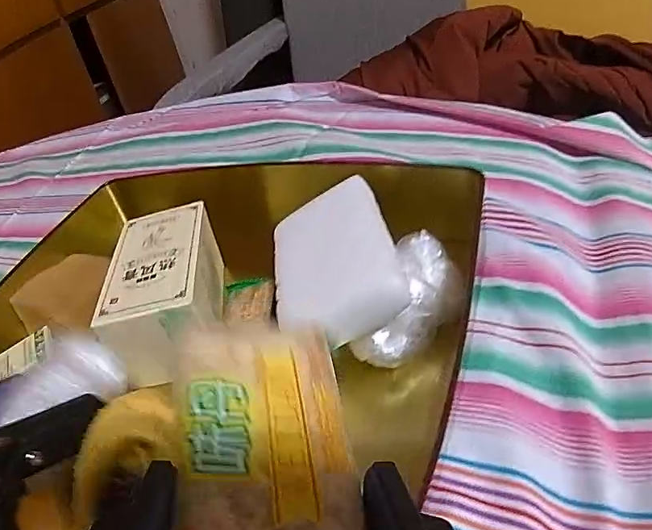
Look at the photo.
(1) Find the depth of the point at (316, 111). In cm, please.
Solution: 46.7 cm.
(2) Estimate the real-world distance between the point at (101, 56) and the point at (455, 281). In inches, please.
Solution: 47.3 in.
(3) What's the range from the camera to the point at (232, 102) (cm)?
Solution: 53.9 cm.
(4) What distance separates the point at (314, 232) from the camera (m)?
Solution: 0.244 m.
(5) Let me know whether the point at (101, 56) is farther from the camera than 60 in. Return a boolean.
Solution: False
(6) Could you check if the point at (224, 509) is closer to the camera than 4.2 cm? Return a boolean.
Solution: False
